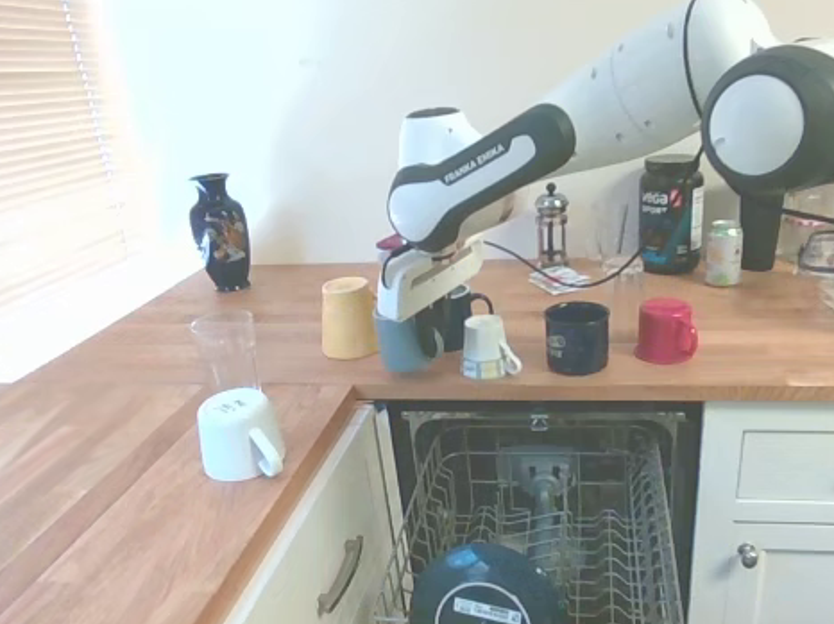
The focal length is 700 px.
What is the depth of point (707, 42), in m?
0.562
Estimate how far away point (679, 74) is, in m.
0.583
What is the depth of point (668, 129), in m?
0.627
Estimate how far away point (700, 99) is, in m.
0.591
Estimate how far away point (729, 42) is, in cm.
55.7
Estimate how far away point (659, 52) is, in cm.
58.8
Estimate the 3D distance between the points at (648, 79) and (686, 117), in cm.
4.7
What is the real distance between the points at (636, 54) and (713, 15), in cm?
6.9
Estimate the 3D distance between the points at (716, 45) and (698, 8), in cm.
3.7
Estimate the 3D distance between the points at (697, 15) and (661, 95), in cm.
6.6
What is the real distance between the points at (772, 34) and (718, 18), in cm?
4.7
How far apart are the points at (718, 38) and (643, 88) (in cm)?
7.1
